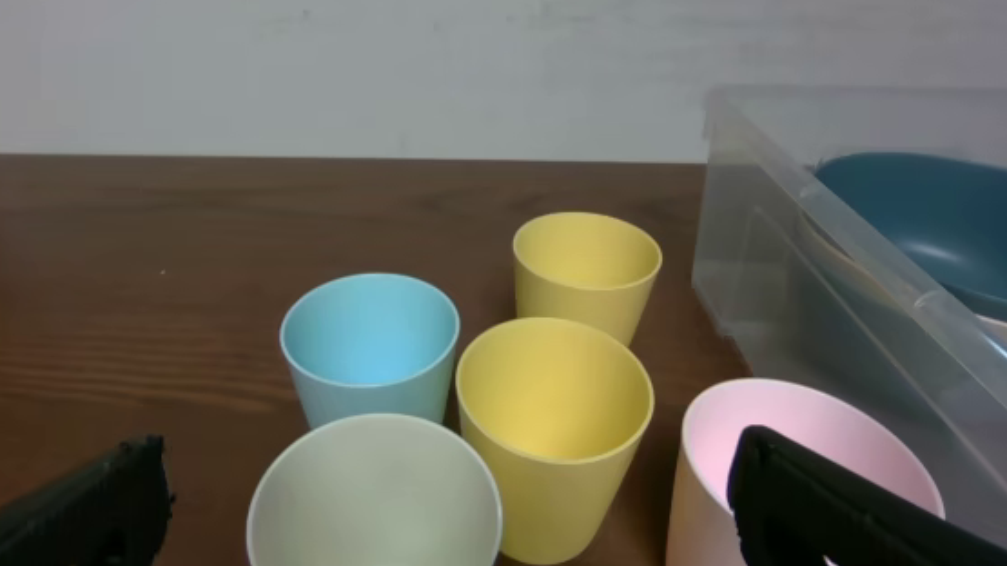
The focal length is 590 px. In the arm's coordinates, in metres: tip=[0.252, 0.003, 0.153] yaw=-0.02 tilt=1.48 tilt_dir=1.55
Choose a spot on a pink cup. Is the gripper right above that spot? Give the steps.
Pink cup: at (810, 416)
Spot straight below the gripper: below the picture
Error right in the picture ≈ 0.143 m
Error up in the picture ≈ 0.094 m
Picture right, in the arm's axes = (cos(yaw), sin(yaw)) = (cos(-0.02), sin(-0.02)) = (1.000, -0.020)
Picture up, in the arm's axes = (-sin(yaw), cos(yaw)) = (0.020, 1.000)
Move = error right · picture right + error up · picture up = 0.143 · (1.000, -0.020) + 0.094 · (0.020, 1.000) = (0.145, 0.091) m
Target = tip + move = (0.252, 0.003) + (0.145, 0.091) = (0.397, 0.094) m
Length of the move = √(0.145² + 0.091²) = 0.171 m
Lined up (within 0.02 m)? 0.171 ≥ 0.02, so no
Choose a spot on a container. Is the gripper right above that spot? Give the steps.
Container: at (846, 325)
Spot straight below the gripper: below the picture
Error right in the picture ≈ 0.170 m
Error up in the picture ≈ 0.127 m
Picture right, in the arm's axes = (cos(yaw), sin(yaw)) = (cos(-0.02), sin(-0.02)) = (1.000, -0.020)
Picture up, in the arm's axes = (-sin(yaw), cos(yaw)) = (0.020, 1.000)
Move = error right · picture right + error up · picture up = 0.170 · (1.000, -0.020) + 0.127 · (0.020, 1.000) = (0.173, 0.124) m
Target = tip + move = (0.252, 0.003) + (0.173, 0.124) = (0.425, 0.127) m
Length of the move = √(0.173² + 0.124²) = 0.213 m
Lined up (within 0.02 m)? 0.213 ≥ 0.02, so no
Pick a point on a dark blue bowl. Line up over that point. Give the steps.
Dark blue bowl: at (935, 200)
Spot straight below the gripper: below the picture
Error right in the picture ≈ 0.318 m
Error up in the picture ≈ 0.272 m
Picture right, in the arm's axes = (cos(yaw), sin(yaw)) = (cos(-0.02), sin(-0.02)) = (1.000, -0.020)
Picture up, in the arm's axes = (-sin(yaw), cos(yaw)) = (0.020, 1.000)
Move = error right · picture right + error up · picture up = 0.318 · (1.000, -0.020) + 0.272 · (0.020, 1.000) = (0.323, 0.266) m
Target = tip + move = (0.252, 0.003) + (0.323, 0.266) = (0.575, 0.269) m
Length of the move = √(0.323² + 0.266²) = 0.418 m
Already lined up (within 0.02 m)? 0.418 ≥ 0.02, so no
